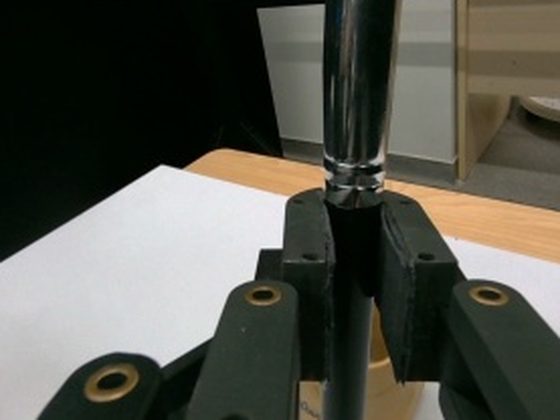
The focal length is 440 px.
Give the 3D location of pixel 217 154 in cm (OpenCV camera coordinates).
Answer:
(-8.9, -8.1, 64.3)

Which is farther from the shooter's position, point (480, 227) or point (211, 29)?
point (211, 29)

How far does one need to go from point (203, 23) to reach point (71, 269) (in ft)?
3.531

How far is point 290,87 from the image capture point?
1.646 metres

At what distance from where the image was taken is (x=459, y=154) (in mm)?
1430

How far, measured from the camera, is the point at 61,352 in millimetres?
350

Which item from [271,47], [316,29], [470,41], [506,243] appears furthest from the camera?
[271,47]

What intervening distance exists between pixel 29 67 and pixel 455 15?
1.113 meters

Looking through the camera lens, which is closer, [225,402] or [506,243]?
[225,402]

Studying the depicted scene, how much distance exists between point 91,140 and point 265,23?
745 millimetres

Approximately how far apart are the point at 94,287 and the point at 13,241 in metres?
0.845

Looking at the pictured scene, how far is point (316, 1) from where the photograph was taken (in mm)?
1073

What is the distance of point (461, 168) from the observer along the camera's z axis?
1.460 meters

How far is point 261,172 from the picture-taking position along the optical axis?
1.861 feet

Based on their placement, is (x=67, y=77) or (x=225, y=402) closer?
(x=225, y=402)

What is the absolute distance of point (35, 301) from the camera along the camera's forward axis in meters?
0.409

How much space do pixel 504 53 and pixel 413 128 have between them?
0.361 metres

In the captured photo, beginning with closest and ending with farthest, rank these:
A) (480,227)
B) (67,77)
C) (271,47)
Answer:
(480,227) → (67,77) → (271,47)

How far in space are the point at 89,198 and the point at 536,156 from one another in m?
1.483

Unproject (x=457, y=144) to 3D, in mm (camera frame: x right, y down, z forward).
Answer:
(592, -218, 1414)

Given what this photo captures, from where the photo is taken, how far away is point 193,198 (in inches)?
20.08

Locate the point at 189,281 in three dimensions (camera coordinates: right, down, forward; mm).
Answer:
(-78, 62, 389)

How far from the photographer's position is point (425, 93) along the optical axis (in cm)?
137.4
